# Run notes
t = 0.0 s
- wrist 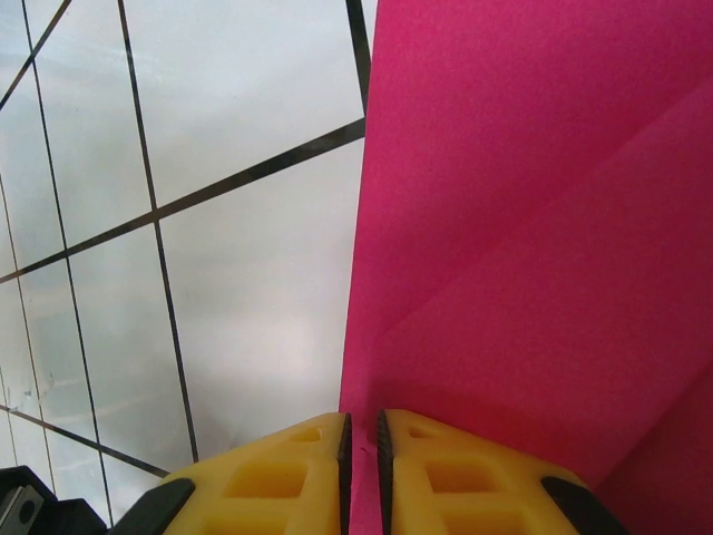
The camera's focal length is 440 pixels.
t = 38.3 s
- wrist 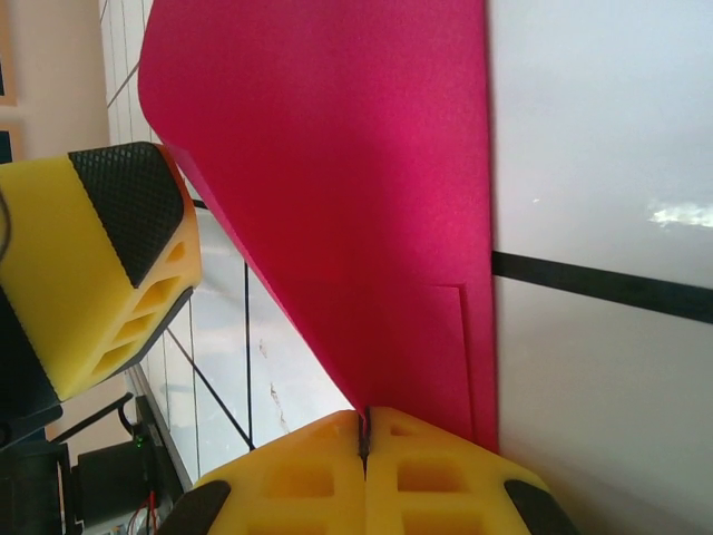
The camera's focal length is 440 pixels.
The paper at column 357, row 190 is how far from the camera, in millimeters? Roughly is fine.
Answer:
88
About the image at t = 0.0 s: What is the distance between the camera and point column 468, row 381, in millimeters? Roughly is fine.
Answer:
78
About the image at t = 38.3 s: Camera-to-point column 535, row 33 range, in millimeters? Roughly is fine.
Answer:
64
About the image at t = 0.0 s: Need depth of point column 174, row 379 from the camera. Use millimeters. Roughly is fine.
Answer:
160
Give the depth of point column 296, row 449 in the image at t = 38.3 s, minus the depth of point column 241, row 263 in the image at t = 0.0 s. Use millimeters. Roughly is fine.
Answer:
-54
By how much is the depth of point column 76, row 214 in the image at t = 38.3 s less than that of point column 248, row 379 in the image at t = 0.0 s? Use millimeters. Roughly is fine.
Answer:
45
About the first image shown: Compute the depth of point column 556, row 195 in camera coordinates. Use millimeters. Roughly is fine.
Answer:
66
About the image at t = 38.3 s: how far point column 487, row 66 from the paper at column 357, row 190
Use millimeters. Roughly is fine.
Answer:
32
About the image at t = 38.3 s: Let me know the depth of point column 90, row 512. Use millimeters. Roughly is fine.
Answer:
363
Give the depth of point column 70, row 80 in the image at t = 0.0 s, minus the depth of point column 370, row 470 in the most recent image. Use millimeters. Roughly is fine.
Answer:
125
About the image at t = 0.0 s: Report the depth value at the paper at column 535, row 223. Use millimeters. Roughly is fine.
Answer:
68
